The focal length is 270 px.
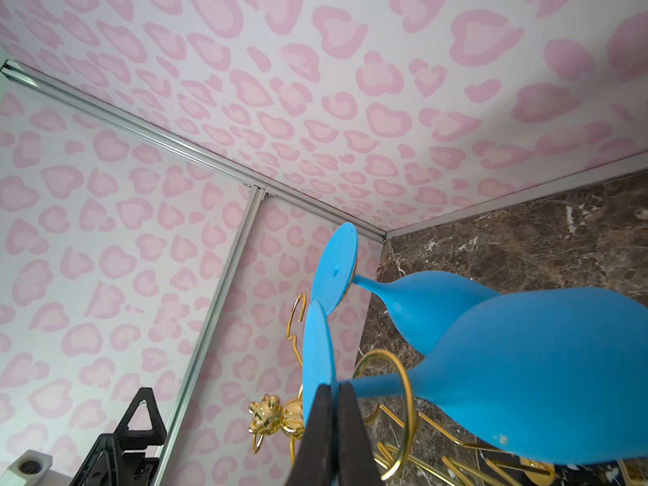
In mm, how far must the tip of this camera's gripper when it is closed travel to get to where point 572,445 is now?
110

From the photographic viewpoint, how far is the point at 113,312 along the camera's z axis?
0.636m

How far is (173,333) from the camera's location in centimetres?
66.9

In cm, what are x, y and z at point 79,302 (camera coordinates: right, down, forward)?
(-54.1, 12.4, 61.8)

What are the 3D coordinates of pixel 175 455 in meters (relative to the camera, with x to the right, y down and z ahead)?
(-0.346, 0.464, 0.644)

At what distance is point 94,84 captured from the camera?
23.50 inches

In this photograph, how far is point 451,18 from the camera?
26.4 cm

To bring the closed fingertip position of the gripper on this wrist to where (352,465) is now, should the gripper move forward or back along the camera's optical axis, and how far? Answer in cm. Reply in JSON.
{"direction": "back", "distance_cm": 3.5}

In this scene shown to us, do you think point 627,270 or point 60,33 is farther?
point 60,33

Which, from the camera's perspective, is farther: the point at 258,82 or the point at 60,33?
the point at 60,33

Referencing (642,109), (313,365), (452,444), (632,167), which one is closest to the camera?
(313,365)

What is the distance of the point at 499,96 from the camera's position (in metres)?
0.318

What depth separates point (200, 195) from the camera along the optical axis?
2.360 ft

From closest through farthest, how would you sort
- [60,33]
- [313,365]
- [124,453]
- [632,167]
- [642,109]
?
[313,365] → [642,109] → [632,167] → [124,453] → [60,33]

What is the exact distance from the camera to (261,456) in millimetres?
700

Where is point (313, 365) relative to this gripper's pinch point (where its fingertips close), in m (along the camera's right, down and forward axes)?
(-0.006, 0.000, 0.026)

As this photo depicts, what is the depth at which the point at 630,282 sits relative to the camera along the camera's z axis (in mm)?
277

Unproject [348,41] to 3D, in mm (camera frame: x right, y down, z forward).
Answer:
(30, -225, 324)

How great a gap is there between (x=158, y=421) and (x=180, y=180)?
0.519 metres

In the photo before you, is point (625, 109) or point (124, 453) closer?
point (625, 109)

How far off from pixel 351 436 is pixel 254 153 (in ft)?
2.161

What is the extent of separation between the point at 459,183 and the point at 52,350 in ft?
2.928

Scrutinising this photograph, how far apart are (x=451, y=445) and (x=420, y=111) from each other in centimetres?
46.4

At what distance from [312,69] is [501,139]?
0.279m

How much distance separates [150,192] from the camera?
684 mm

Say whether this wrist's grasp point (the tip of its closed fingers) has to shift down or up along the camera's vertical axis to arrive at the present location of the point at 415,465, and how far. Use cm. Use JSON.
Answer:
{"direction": "down", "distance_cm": 29.1}

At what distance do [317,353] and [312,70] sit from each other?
1.248 ft
